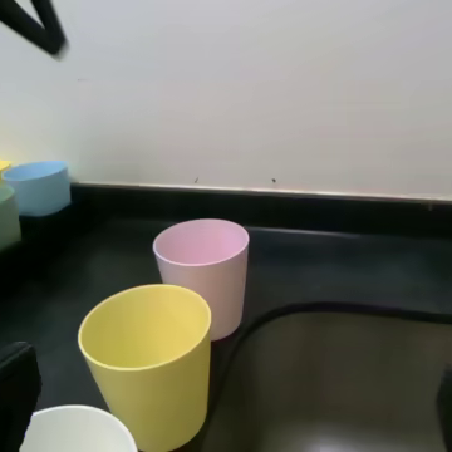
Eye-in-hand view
**If this image loads line by line from the bottom up, which of the yellow cup located at (143, 333) or the pink cup located at (202, 245) appears on screen first? Format: JSON**
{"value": "the yellow cup"}

**Would an arrow drawn from the gripper pointing toward the yellow cup located at (143, 333) aim to the right or left? Format: JSON**
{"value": "left"}

**After mirroring the image top-to-bottom, on which side of the gripper, right or left, would the yellow cup located at (143, 333) sit? Format: JSON**
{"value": "left"}

